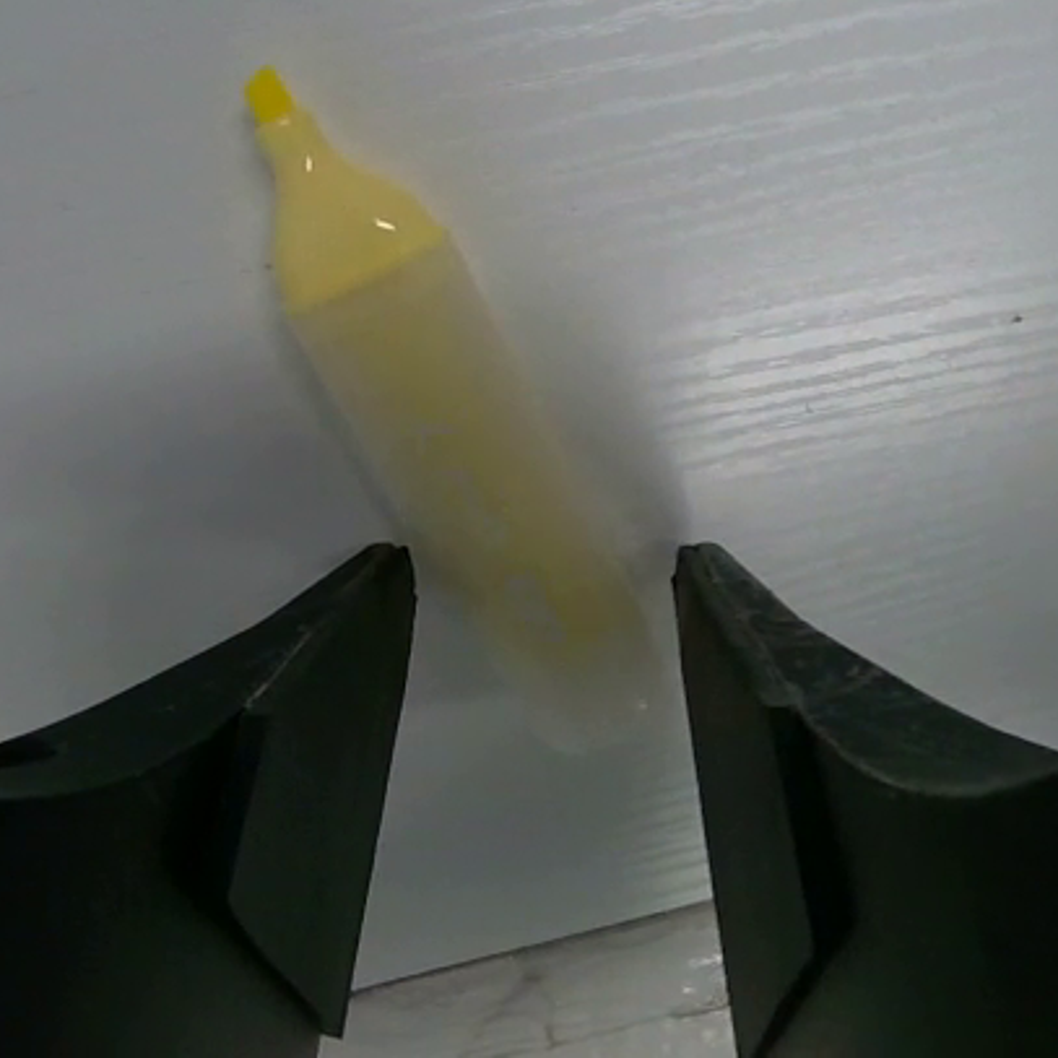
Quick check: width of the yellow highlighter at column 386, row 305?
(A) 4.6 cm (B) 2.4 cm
B
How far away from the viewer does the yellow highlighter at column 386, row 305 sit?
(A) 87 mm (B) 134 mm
B
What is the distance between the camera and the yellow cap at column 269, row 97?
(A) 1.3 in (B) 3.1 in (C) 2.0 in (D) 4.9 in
D
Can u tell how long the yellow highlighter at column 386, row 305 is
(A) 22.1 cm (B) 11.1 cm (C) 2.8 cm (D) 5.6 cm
B
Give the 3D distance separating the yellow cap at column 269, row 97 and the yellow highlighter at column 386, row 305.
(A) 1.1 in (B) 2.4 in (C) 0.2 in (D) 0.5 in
A
